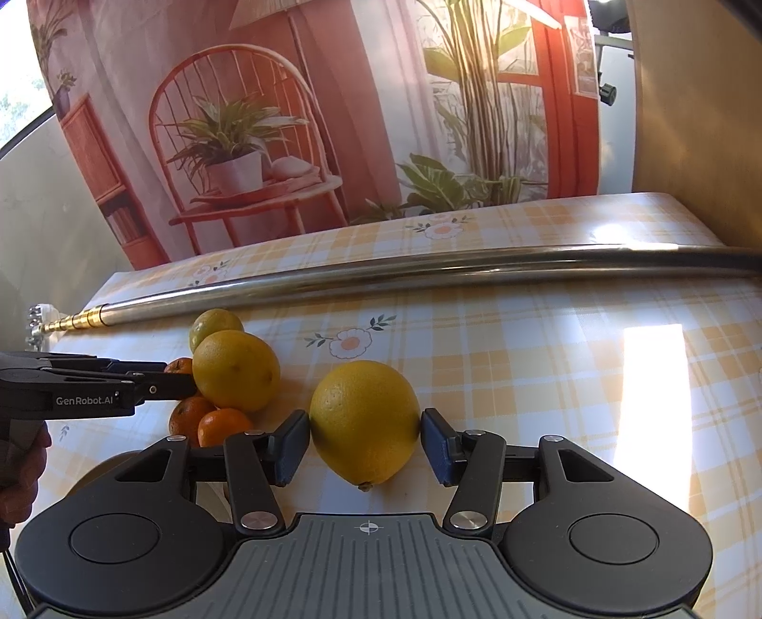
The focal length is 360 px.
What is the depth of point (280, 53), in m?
0.47
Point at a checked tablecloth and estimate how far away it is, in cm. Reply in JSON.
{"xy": [548, 381], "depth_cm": 19.0}
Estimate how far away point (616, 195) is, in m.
0.33
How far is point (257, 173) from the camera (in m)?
0.66
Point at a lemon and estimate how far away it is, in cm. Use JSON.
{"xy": [365, 422], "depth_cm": 13.1}
